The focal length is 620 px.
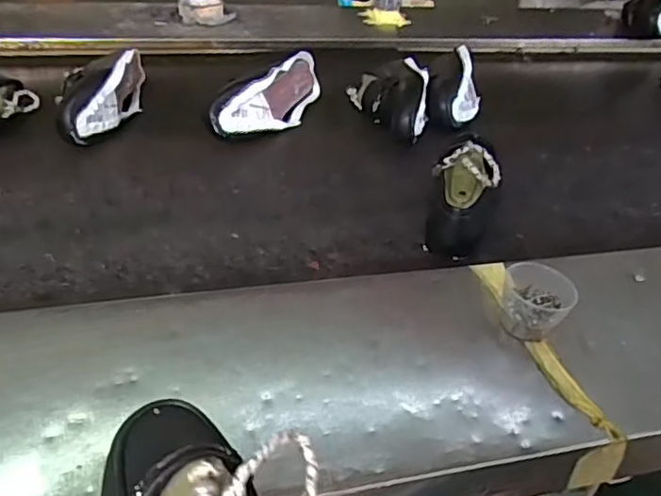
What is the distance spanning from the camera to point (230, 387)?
492mm

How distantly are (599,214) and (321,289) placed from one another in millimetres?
432

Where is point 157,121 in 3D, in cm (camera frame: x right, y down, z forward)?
(-25.9, -19.0, 92.4)

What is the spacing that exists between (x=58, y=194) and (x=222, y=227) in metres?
0.208

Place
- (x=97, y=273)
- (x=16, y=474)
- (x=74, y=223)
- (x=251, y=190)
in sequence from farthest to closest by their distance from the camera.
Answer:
(x=251, y=190) → (x=74, y=223) → (x=97, y=273) → (x=16, y=474)

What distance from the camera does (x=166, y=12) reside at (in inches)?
48.82

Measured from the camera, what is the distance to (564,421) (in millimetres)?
487

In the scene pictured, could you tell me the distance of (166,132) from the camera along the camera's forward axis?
89.9 cm

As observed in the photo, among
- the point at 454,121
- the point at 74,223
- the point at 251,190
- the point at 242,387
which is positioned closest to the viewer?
the point at 242,387

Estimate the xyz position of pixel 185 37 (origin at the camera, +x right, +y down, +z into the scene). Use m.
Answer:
(-0.267, -0.388, 1.133)

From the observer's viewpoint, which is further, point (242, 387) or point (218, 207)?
point (218, 207)

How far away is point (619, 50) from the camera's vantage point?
4.529 ft

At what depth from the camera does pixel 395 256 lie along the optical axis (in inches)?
27.89

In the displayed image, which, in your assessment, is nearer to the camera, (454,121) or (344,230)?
(344,230)

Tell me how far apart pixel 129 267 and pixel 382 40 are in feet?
2.730

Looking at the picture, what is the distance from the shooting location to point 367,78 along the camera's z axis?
3.399ft

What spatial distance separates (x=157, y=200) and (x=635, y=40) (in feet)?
3.844

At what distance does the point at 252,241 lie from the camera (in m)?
0.711

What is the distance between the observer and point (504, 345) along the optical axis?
1.835ft

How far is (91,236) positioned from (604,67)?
117.4 cm

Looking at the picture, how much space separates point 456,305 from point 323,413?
0.187m

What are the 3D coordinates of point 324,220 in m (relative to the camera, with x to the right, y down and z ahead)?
(-0.007, -0.034, 0.756)

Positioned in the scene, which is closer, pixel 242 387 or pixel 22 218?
pixel 242 387
